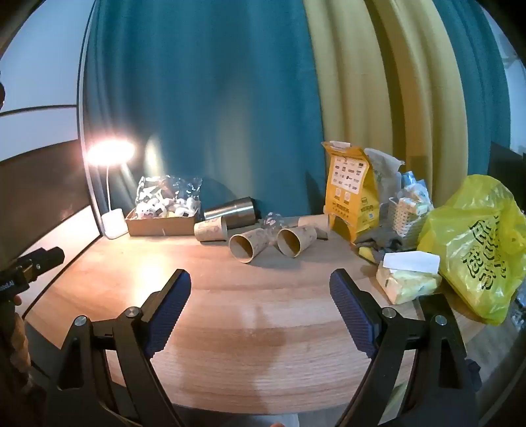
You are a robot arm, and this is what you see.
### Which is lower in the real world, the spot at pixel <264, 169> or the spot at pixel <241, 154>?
spot at pixel <264, 169>

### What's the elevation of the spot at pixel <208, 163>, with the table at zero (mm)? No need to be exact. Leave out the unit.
199

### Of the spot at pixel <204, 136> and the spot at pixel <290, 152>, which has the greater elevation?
spot at pixel <204, 136>

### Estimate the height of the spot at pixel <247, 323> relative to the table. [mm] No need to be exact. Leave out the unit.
0

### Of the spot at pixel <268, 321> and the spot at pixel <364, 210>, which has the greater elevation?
spot at pixel <364, 210>

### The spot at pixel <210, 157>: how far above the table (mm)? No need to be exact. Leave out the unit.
219

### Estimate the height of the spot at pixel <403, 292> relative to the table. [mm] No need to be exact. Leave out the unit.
41

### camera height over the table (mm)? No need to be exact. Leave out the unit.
285

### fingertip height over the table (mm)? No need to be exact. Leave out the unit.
200

